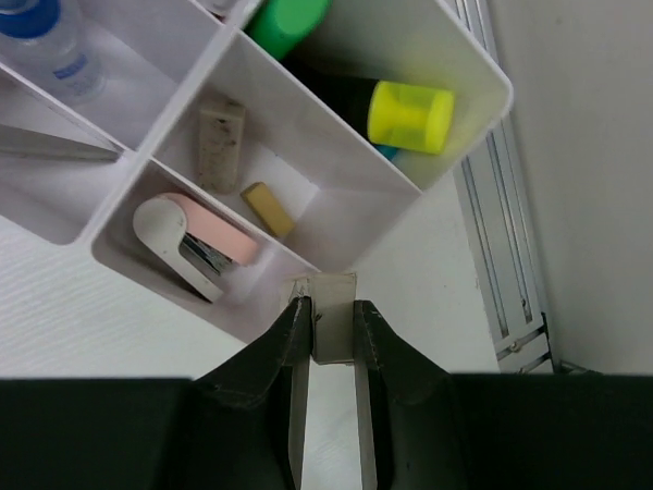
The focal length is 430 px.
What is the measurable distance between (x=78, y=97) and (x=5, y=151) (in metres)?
0.041

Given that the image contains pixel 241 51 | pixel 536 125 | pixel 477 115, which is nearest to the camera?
pixel 241 51

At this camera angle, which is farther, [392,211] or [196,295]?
[196,295]

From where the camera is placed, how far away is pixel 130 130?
0.228 m

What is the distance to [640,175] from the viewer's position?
32.1cm

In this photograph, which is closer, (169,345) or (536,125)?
(169,345)

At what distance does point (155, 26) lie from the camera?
0.569 feet

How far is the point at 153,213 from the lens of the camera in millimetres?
213

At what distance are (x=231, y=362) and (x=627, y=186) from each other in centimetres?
36.2

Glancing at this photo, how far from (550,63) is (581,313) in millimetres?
239

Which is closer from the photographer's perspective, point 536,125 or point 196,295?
point 196,295

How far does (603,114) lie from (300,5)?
0.294 metres

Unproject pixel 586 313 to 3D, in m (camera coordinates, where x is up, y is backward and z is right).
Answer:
(-0.067, -0.415, 0.256)

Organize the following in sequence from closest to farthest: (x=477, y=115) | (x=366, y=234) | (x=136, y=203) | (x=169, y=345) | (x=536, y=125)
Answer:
1. (x=477, y=115)
2. (x=366, y=234)
3. (x=136, y=203)
4. (x=169, y=345)
5. (x=536, y=125)

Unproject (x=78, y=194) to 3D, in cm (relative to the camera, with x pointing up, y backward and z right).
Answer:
(2.7, -22.5, -13.0)

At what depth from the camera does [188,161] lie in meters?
0.241

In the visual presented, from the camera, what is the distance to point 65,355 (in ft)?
0.774

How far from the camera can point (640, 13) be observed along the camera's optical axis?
0.917 feet

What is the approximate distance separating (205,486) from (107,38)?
241mm

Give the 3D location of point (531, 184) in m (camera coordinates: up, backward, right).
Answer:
(0.057, -0.399, 0.193)

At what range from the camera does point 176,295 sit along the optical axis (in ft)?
0.661

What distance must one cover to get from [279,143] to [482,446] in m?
0.219

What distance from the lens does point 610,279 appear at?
1.248ft
